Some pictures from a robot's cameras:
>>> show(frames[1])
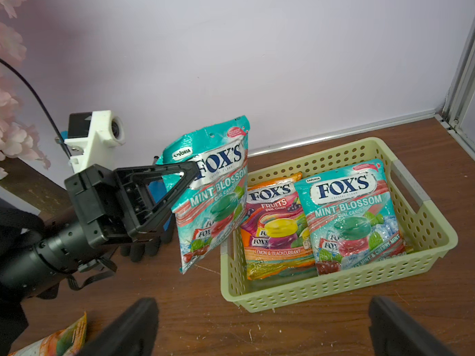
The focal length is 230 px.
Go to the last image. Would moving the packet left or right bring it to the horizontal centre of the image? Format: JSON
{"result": "left"}
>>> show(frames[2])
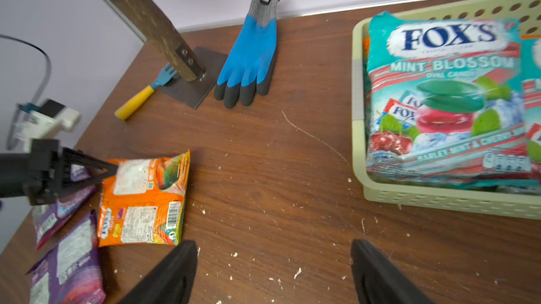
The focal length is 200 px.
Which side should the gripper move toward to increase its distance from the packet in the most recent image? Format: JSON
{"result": "right"}
